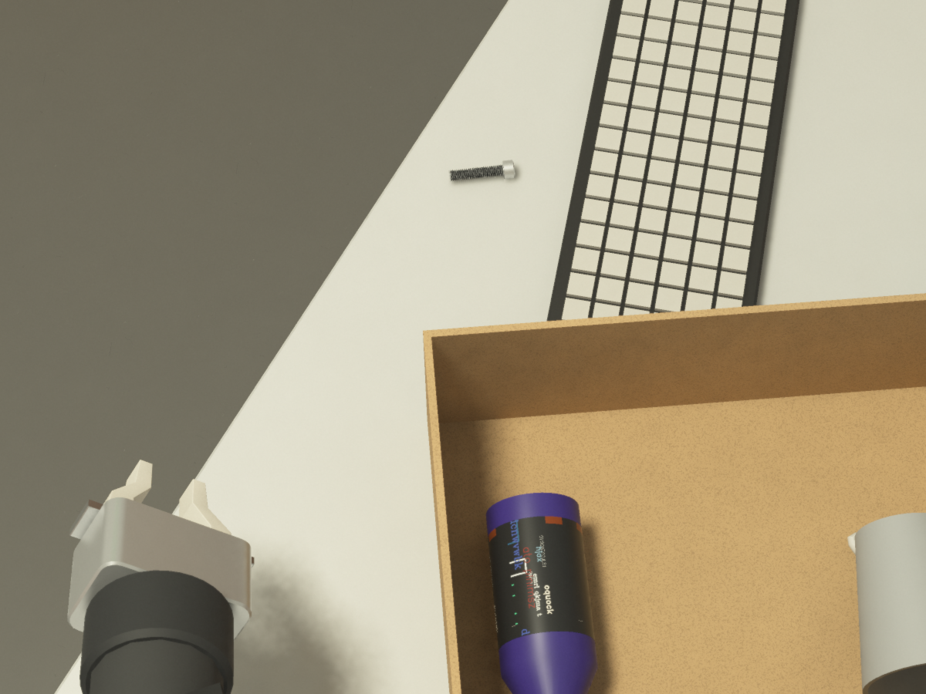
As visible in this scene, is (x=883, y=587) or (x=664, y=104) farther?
(x=664, y=104)

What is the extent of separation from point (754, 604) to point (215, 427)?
1036 millimetres

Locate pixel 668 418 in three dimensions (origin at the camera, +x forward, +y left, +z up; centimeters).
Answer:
(123.4, -12.9, -4.5)

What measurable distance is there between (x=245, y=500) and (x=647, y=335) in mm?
270

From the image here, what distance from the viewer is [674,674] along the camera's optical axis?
1157mm

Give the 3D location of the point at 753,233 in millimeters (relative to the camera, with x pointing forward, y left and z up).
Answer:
(1283, -189, 74)

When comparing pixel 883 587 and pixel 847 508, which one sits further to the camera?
pixel 847 508

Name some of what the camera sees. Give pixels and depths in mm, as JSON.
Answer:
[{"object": "bolt", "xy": [484, 171], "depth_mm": 1311}]

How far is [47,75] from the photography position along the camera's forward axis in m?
2.326

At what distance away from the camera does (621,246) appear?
1275mm

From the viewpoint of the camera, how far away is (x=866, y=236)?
129.7 cm

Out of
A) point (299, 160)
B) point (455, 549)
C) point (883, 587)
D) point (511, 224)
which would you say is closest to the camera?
point (883, 587)

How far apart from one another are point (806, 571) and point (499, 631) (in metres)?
0.196

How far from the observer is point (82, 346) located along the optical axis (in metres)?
2.159

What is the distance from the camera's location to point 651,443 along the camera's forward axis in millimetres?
1226

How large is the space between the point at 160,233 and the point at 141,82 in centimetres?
21.1

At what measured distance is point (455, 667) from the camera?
1038mm

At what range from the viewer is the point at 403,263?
129.0 cm
